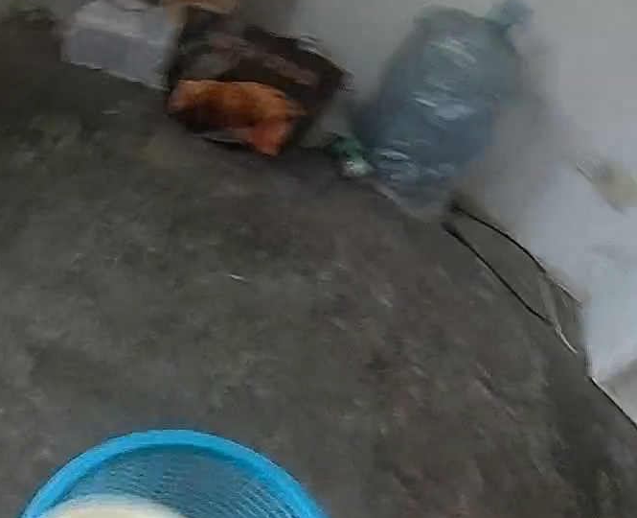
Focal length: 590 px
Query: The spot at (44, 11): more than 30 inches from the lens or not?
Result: Yep.
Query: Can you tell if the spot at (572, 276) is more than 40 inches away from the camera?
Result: Yep.
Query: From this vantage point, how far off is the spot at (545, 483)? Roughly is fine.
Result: 38 inches.
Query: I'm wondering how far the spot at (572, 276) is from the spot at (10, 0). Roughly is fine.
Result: 56 inches.
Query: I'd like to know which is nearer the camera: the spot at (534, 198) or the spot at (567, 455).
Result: The spot at (567, 455).
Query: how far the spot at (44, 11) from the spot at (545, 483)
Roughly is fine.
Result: 52 inches.
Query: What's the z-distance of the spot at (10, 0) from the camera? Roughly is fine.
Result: 39 inches.
